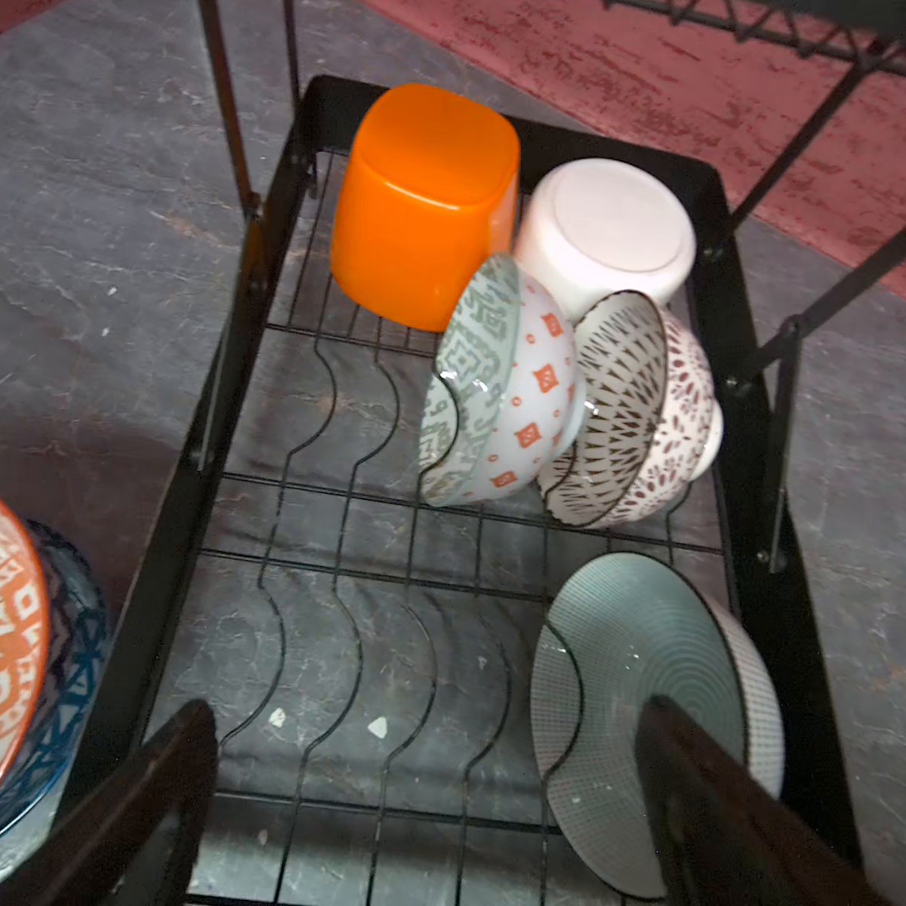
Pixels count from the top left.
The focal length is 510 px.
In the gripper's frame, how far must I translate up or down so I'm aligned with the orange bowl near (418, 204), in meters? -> 0.071 up
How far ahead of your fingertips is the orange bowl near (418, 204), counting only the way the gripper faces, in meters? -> 0.214
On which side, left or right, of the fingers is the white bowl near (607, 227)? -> right
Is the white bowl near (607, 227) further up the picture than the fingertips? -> yes
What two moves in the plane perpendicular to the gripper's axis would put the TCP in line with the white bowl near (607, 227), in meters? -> 0.112 right, then 0.057 up
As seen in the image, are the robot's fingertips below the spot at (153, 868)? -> no
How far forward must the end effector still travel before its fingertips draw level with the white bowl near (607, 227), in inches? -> 10.0
